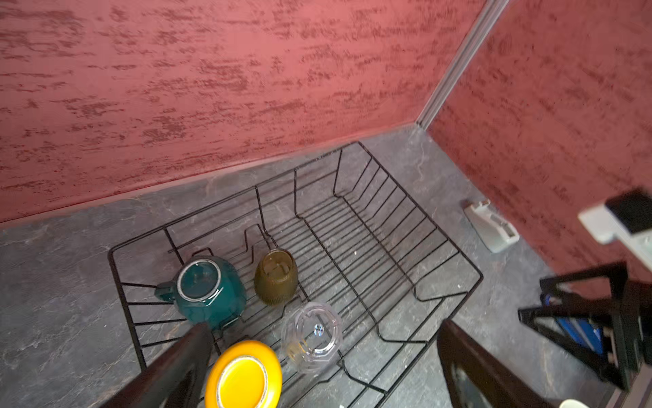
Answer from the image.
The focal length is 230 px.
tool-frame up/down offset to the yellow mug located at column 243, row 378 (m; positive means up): -0.177
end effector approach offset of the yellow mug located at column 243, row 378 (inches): 3.0
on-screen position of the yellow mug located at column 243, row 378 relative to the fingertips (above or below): below
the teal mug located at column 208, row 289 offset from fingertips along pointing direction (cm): 13.3
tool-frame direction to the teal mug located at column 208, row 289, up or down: down
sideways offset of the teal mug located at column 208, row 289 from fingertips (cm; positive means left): +13.4
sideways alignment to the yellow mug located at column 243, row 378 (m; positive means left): +0.084
